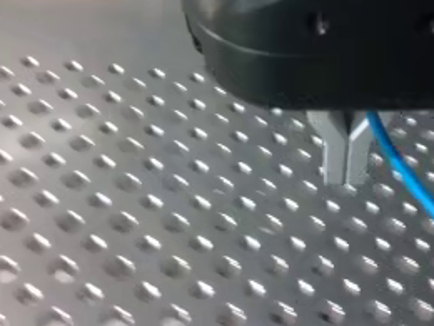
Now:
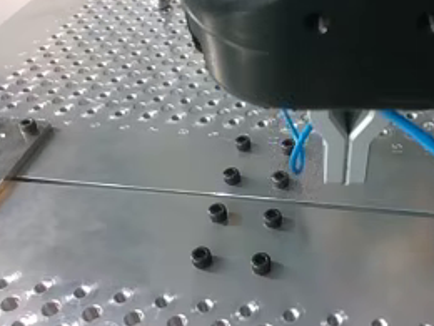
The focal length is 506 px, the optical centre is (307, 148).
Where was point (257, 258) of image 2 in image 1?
out of view
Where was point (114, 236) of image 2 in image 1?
out of view
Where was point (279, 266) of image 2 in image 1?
out of view
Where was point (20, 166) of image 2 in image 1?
out of view
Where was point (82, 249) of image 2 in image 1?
out of view
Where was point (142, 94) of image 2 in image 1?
out of view
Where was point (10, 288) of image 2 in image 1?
out of view
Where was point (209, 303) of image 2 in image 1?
out of view
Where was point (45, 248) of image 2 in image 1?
out of view
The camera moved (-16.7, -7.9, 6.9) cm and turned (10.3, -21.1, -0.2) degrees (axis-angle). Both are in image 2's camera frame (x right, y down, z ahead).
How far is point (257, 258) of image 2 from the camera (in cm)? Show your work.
In image 1: out of view, so can't triangulate
Depth: about 25.1 cm
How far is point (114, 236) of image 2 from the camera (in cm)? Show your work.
In image 1: out of view, so can't triangulate
Depth: about 26.7 cm
